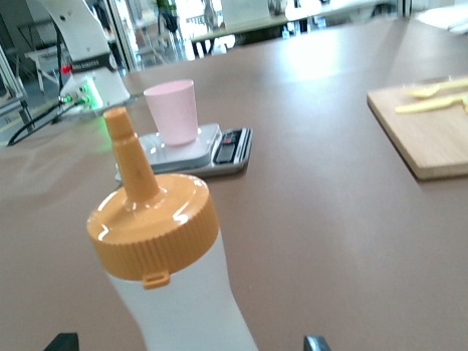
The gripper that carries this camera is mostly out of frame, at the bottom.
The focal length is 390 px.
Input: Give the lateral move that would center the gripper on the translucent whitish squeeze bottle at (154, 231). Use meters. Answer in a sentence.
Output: The off-center distance of the translucent whitish squeeze bottle at (154, 231) from the gripper centerline is 0.013 meters left.
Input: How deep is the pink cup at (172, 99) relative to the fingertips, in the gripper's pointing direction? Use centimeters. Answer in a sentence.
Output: Counting only the direction the gripper points, the pink cup at (172, 99) is ahead of the jaw tips by 40.8 centimeters.
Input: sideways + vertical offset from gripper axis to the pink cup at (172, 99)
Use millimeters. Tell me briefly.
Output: Move the gripper 53 millimeters left and 159 millimeters up.
